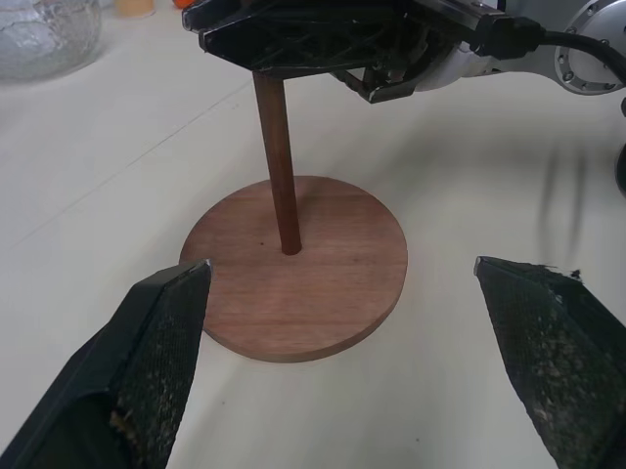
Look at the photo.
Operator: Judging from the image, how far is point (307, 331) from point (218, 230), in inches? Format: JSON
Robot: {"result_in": 3.7}
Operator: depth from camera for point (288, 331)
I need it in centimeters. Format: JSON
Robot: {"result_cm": 20.4}
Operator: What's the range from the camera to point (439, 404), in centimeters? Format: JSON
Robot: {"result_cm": 18.4}
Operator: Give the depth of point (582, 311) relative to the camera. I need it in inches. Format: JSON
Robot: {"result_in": 2.6}
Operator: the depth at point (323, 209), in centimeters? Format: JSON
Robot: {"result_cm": 25.9}
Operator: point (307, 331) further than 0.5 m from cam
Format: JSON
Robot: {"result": false}
